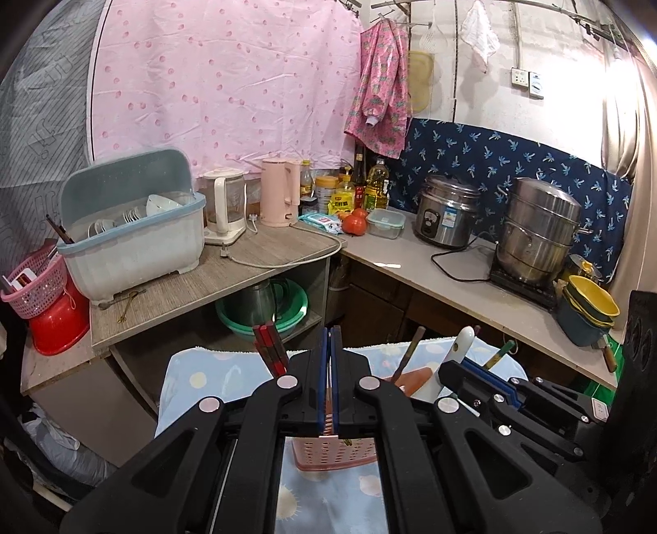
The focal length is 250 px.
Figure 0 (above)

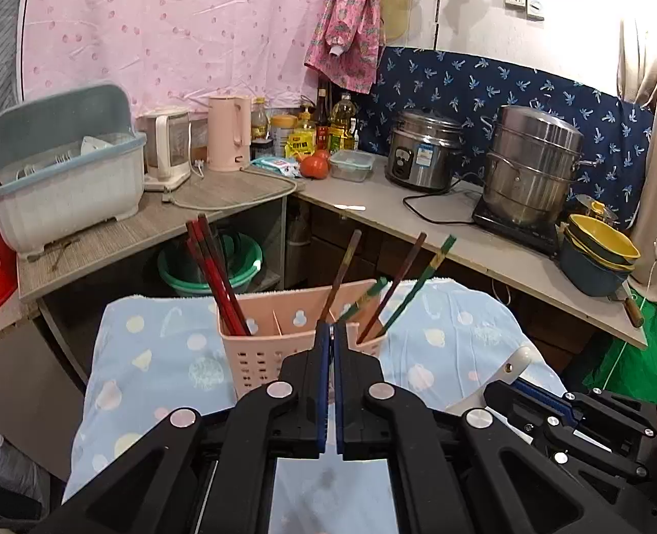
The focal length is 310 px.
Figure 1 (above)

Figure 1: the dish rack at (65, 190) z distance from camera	447 mm
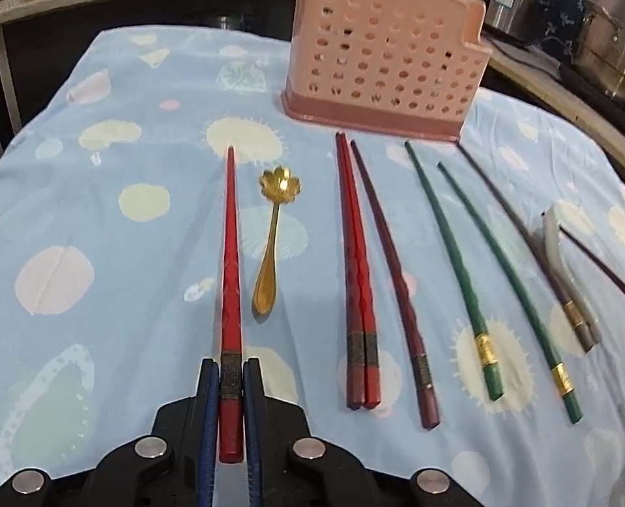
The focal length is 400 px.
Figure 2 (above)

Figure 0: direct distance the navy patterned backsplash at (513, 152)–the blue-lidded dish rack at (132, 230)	1324 mm
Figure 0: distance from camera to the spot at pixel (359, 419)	65 mm
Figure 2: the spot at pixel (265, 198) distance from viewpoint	262 mm
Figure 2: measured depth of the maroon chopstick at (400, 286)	233 mm
